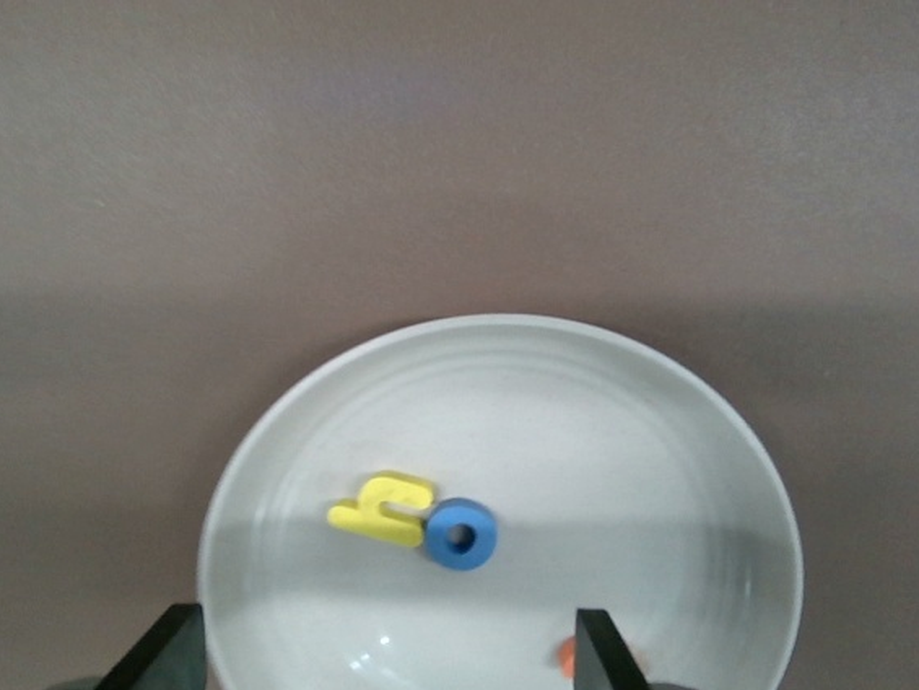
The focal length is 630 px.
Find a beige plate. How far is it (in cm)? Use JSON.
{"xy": [627, 440], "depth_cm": 21.2}
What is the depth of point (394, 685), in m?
0.241
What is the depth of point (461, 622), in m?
0.235
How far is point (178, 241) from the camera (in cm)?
20.7
